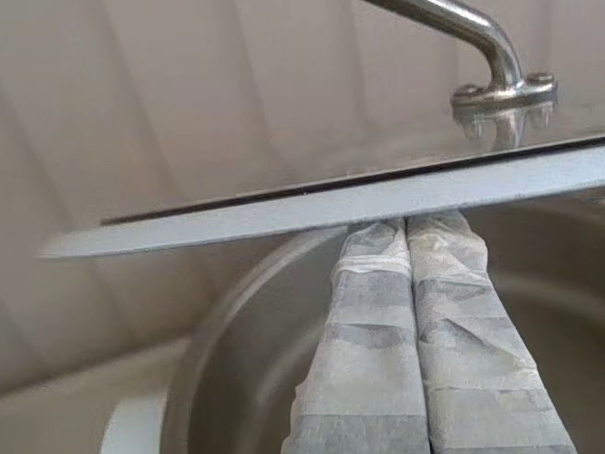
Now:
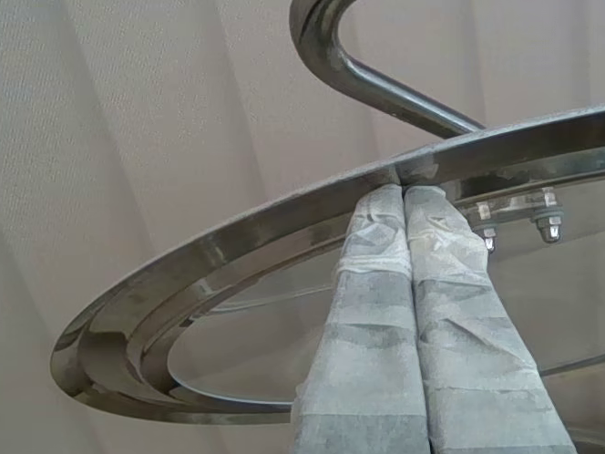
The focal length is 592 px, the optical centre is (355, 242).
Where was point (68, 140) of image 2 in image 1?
out of view
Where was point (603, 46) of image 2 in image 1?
out of view
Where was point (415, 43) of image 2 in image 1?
out of view
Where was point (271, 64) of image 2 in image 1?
out of view
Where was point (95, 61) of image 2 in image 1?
out of view
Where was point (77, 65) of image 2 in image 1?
out of view
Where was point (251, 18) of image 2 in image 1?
out of view
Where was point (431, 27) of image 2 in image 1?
out of view
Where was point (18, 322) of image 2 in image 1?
out of view
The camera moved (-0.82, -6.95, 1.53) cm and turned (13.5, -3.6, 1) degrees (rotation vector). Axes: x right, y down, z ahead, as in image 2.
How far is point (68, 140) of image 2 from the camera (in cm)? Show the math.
Match in image 1: out of view, so can't triangulate
Depth by eye ≈ 29.8 cm
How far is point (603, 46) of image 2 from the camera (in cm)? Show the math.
Match in image 1: out of view, so can't triangulate
Depth by eye ≈ 36.2 cm
